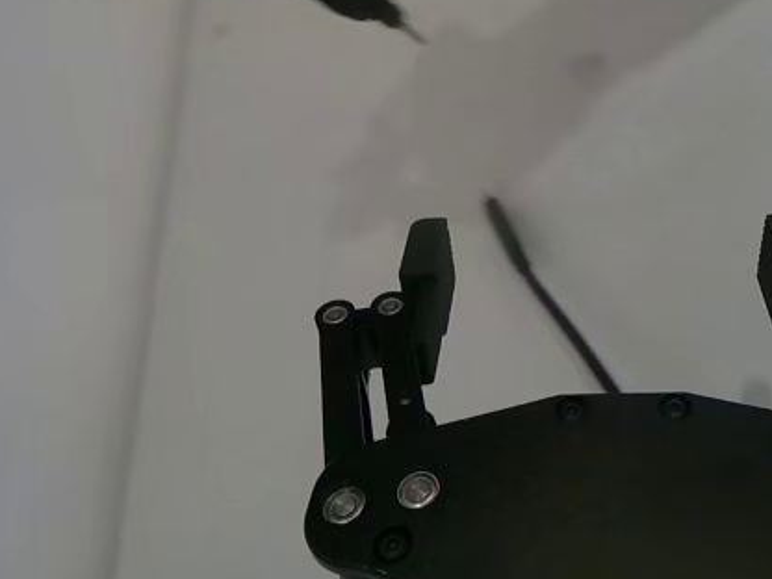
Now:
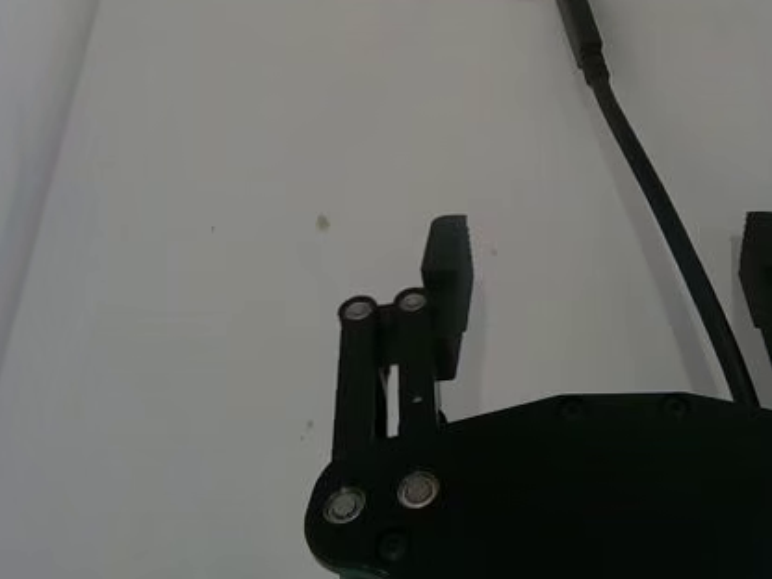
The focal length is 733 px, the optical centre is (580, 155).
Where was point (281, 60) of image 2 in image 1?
[287, 318]
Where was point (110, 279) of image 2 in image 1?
[175, 535]
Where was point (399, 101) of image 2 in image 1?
hidden
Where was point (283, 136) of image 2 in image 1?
[299, 376]
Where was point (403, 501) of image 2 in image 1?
on the gripper
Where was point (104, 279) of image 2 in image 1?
[170, 537]
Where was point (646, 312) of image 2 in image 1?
hidden
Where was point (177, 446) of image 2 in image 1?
out of view
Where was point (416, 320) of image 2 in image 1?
on the gripper
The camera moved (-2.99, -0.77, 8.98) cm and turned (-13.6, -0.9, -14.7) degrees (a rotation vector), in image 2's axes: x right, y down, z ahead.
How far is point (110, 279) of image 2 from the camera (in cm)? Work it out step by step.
In image 1: (175, 535)
Lens distortion: small
Without the rotation = (175, 535) rotated by (13.6, 0.9, 14.7) degrees = (162, 234)
Parallax in x = 162 - 110 = 52 px
Pixels from centre = 162 - 580 = -418 px
Depth = (focal length * move right - pixels from centre * move ahead) / parallax = (733 * (-2.99) - (-418) * 8.98) / 52 = (-2191.67 - (-3753.64)) / 52 = 1561.97 / 52 = 30.0 cm
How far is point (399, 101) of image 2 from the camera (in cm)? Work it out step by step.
In image 1: hidden, so can't triangulate
Estimated depth ~ 24.5 cm
